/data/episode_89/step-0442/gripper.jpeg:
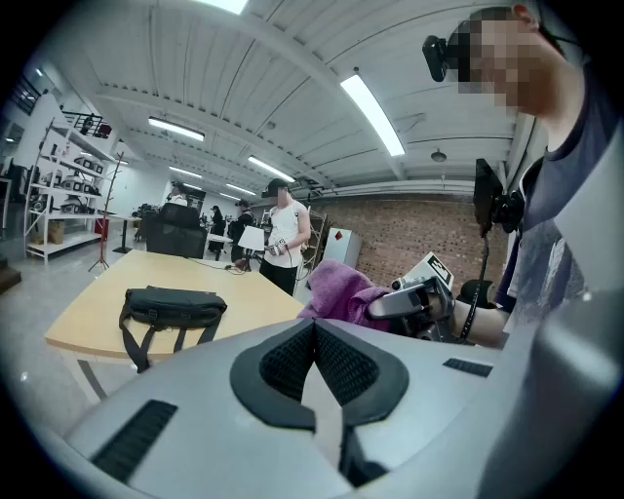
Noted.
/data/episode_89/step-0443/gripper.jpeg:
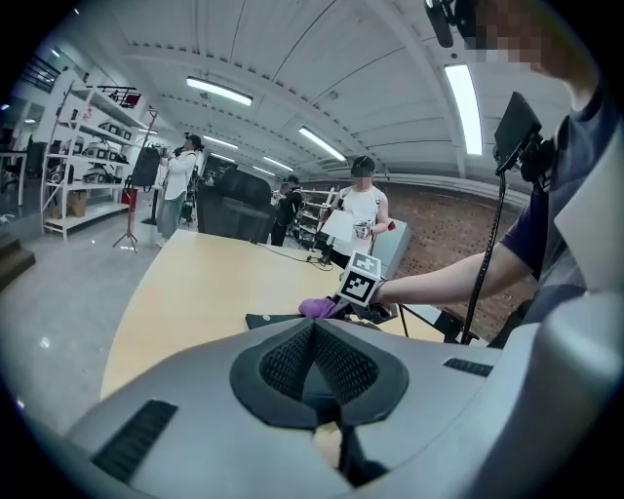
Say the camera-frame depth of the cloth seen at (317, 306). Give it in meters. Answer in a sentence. Seen from the camera, the cloth seen at (317, 306) lies at a depth of 0.36 m.
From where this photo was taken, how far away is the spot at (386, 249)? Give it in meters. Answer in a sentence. The spot at (386, 249) has a depth from the camera of 2.54 m.
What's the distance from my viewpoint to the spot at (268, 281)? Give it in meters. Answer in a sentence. In camera coordinates, the spot at (268, 281) has a depth of 0.51 m.
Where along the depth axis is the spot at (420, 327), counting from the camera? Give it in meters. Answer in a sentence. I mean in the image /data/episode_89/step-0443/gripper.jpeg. The picture puts the spot at (420, 327) at a depth of 0.52 m.
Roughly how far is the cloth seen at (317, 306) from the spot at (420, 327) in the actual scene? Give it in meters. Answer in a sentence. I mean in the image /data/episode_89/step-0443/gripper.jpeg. The distance of the cloth seen at (317, 306) from the spot at (420, 327) is about 0.54 m.
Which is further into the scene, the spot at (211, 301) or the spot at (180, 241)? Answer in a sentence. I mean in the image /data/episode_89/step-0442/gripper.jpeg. For the spot at (211, 301) versus the spot at (180, 241), the deeper object is the spot at (180, 241).
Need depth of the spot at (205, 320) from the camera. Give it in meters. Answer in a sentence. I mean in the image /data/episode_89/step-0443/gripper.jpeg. Along the camera's viewing axis, the spot at (205, 320) is 0.25 m out.
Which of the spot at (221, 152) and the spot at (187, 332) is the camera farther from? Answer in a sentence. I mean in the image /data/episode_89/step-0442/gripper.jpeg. Depth comparison of the spot at (221, 152) and the spot at (187, 332): the farther is the spot at (221, 152).
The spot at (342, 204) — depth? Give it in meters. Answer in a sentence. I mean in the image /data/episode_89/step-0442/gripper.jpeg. The z-distance from the camera to the spot at (342, 204) is 3.74 m.
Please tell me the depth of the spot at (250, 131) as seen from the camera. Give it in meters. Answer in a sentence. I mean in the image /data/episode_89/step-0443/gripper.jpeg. From where the picture was taken, the spot at (250, 131) is about 3.20 m away.
